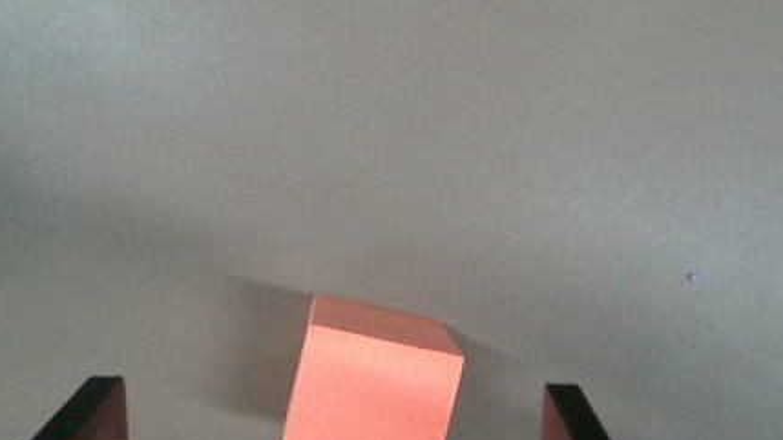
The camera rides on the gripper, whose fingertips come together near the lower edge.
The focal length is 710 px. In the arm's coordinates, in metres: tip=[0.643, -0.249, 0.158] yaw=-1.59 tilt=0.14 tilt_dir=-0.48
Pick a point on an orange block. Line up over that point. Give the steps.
Orange block: at (380, 371)
Where the gripper would land: (336, 328)
Offset right in the picture ≈ 0.016 m
Offset up in the picture ≈ -0.016 m
Picture right, in the arm's axes = (cos(yaw), sin(yaw)) = (cos(-1.59), sin(-1.59)) = (-0.019, -1.000)
Picture up, in the arm's axes = (-sin(yaw), cos(yaw)) = (1.000, -0.019)
Move = offset right × picture right + offset up × picture up = 0.016 × (-0.019, -1.000) + (-0.016) × (1.000, -0.019) = (-0.016, -0.016) m
Target = tip + move = (0.643, -0.249) + (-0.016, -0.016) = (0.627, -0.265) m
Distance to move = √((-0.016)² + (-0.016)²) = 0.023 m
Lined up before moving (within 0.02 m)? 0.023 ≥ 0.02, so no
